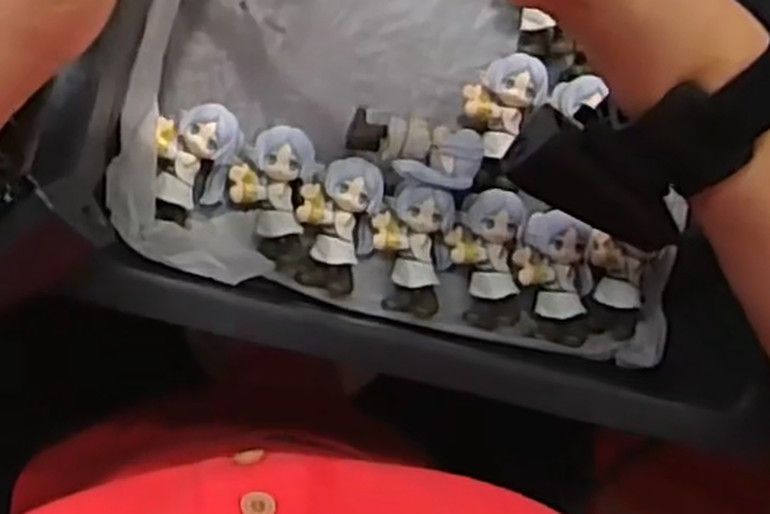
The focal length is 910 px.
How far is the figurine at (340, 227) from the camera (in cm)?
42.6
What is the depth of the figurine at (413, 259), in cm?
42.2
